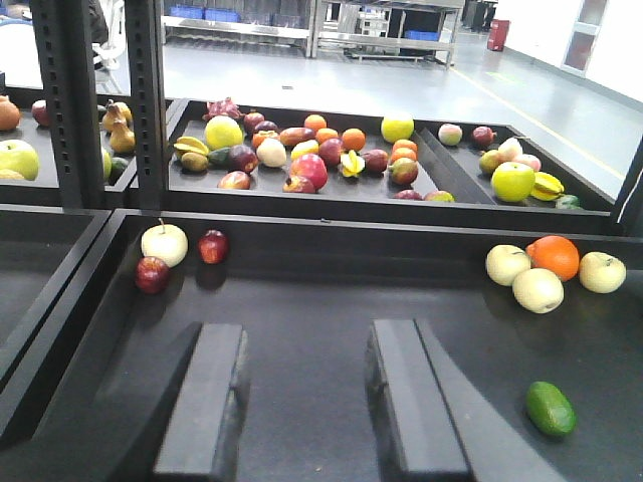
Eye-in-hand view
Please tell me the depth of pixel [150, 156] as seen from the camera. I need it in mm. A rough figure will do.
918 millimeters
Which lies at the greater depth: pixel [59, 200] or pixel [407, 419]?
Pixel [59, 200]
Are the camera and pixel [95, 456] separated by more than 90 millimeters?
No
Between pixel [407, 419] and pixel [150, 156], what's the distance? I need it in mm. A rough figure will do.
903 millimeters
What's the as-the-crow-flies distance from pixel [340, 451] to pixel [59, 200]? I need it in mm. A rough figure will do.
748 millimeters
